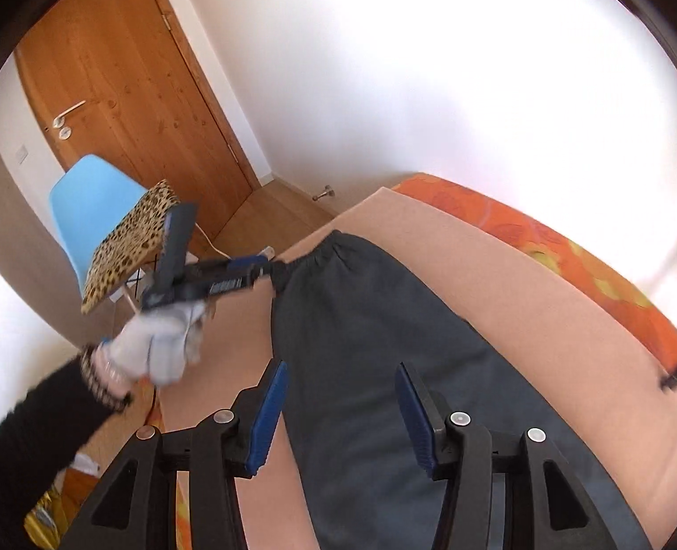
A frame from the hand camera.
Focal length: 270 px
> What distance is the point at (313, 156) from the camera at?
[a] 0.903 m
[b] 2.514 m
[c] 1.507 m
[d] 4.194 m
a
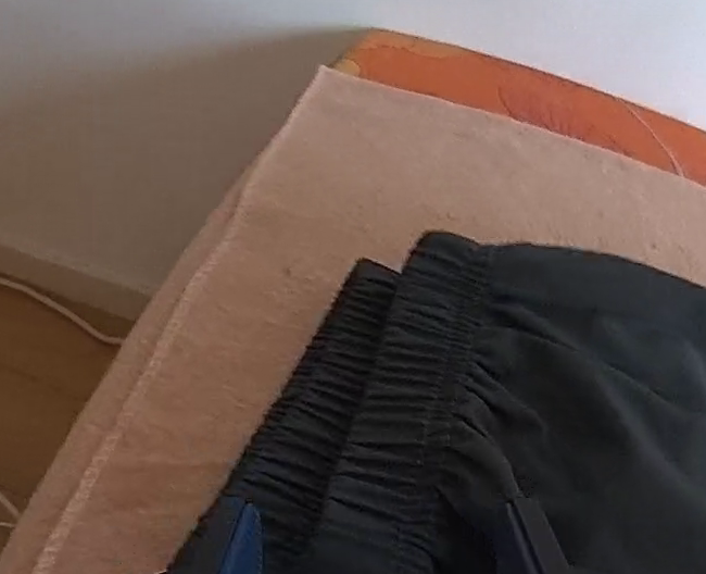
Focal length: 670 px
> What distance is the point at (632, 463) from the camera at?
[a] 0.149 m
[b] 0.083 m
a
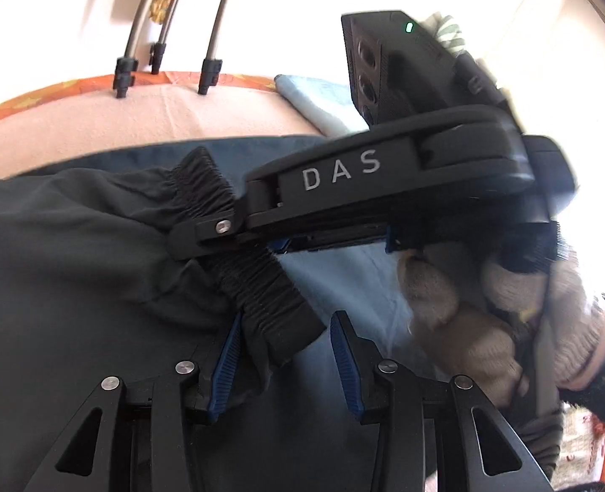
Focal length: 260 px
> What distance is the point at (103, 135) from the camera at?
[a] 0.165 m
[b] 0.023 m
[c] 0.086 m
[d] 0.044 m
a
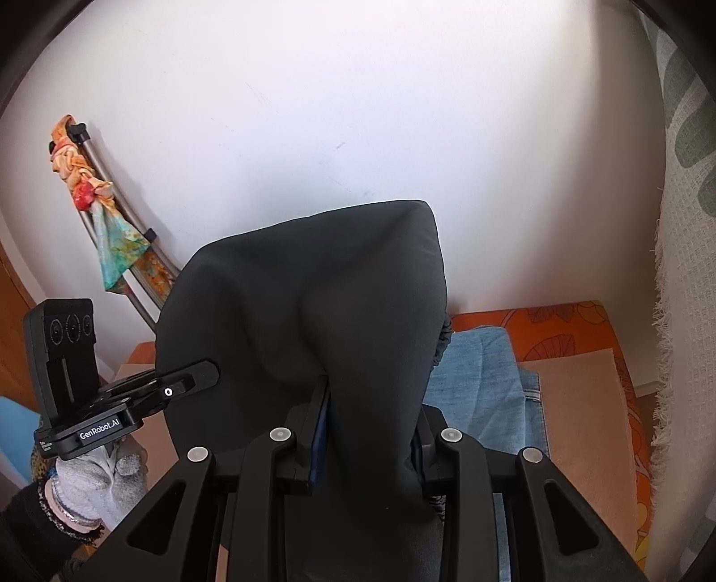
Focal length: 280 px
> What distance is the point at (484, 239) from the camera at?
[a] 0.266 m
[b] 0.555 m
a
